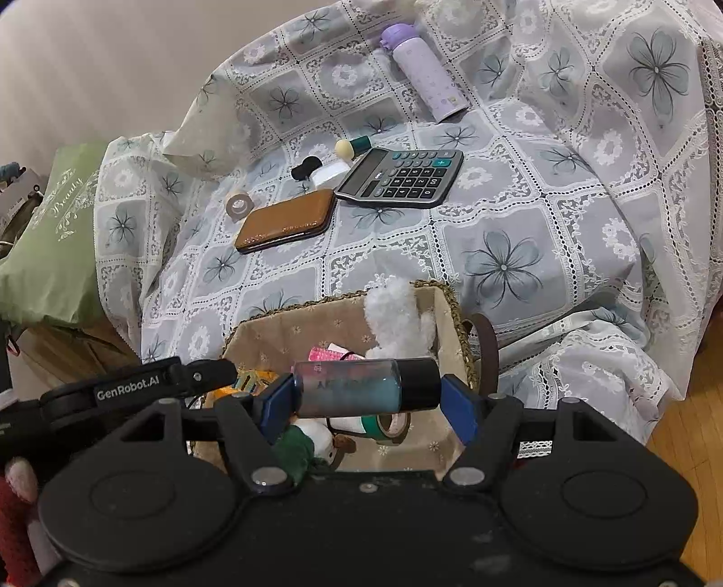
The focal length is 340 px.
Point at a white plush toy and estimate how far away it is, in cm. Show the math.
Pixel: (405, 335)
Edge pixels: (365, 317), (434, 317)
Size in the image = 434 - 365 = 69 px
Actual size ≈ 6.3 cm
Depth = focal length * actual size / size in the image = 340 * 6.3 / 69 = 31.0 cm
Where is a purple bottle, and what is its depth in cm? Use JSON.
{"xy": [412, 53], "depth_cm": 43.2}
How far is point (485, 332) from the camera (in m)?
0.21
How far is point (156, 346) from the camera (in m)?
0.43
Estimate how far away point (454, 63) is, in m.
0.45
